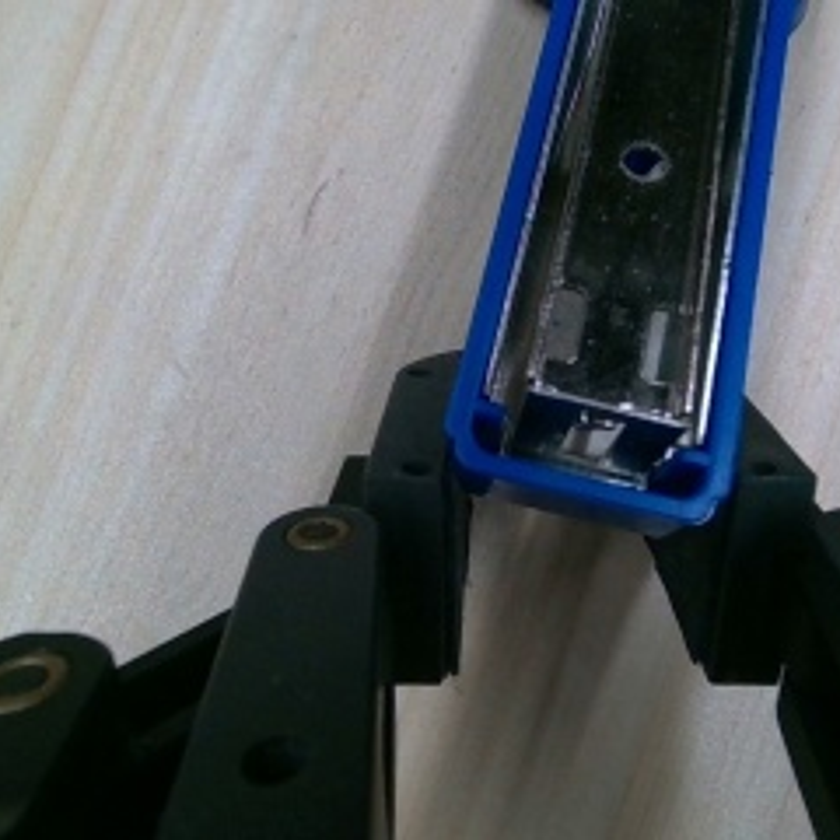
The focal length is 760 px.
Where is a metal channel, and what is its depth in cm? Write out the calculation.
Position in the image: (607, 334)
Edges: (530, 216), (727, 249)
Size in the image = √((727 - 530)² + (249 - 216)²) = 200 px
Real size ≈ 1.8 cm
Distance = focal length × real size / size in the image = 760 × 1.8 / 200 = 6.8 cm
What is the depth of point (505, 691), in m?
0.11
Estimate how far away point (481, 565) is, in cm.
11.0
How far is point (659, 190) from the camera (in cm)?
7.0
